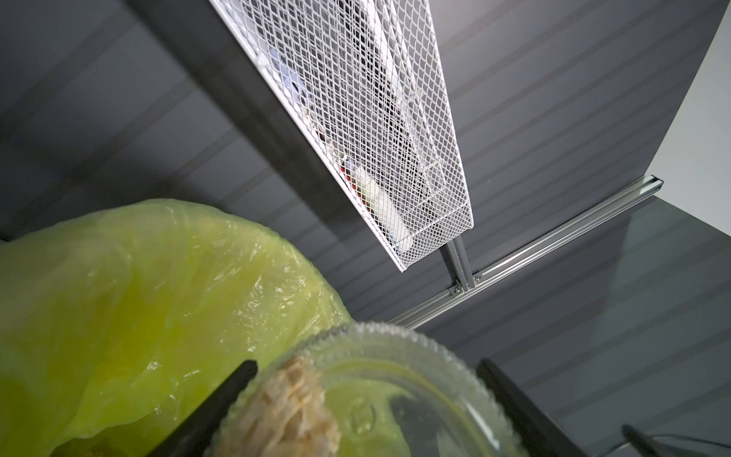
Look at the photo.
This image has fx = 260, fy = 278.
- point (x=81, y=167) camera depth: 10.7 in.
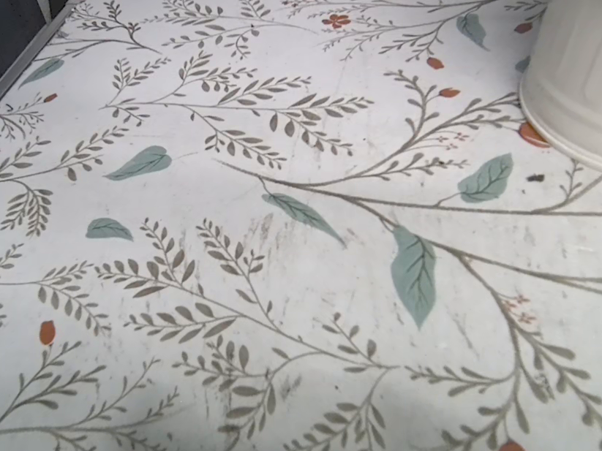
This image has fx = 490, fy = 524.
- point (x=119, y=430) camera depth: 5.9 in.
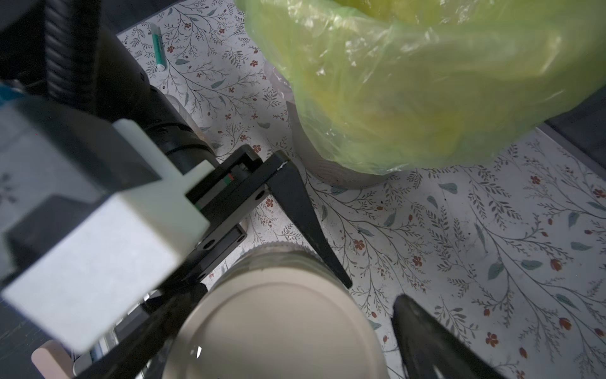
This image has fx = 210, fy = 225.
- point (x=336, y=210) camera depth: 14.3 in.
